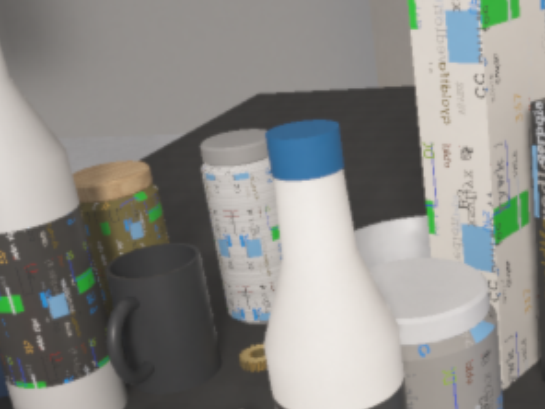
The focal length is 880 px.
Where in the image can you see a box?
(485, 89)

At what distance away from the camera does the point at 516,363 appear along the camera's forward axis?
57.6cm

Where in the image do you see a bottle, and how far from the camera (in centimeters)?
(339, 393), 36.0 centimeters

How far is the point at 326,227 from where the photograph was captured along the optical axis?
35.4 centimetres

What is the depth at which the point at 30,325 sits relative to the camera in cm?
58.1

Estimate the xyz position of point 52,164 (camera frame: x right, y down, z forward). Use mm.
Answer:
(-136, -24, 569)

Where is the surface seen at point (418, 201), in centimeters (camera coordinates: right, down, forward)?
(16.2, -0.3, 96.4)

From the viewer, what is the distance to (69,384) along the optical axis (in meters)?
0.597

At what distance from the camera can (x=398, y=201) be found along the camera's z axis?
3.197ft

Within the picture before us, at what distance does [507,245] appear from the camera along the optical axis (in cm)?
54.8

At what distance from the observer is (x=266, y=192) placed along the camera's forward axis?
2.271ft

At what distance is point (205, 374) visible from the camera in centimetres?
64.8
